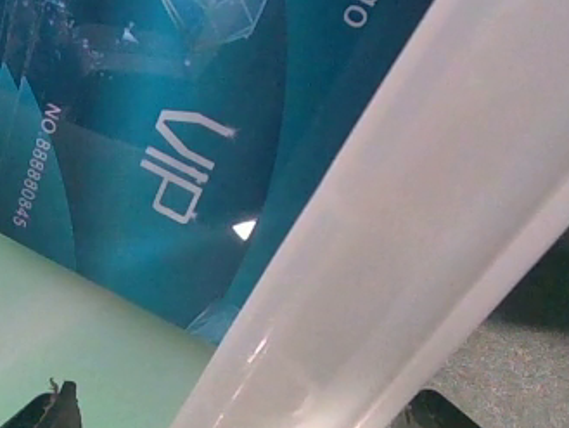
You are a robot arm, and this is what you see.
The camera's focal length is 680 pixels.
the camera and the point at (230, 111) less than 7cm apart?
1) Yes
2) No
2) No
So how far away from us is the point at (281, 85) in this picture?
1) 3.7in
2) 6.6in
1) 3.7in
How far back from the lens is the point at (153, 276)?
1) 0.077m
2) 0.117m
2) 0.117m
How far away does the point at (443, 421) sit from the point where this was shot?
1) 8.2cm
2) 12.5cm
1) 8.2cm
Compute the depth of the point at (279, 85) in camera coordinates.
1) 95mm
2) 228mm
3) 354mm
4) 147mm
1) 95mm
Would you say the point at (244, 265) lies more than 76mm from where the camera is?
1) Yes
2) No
1) Yes
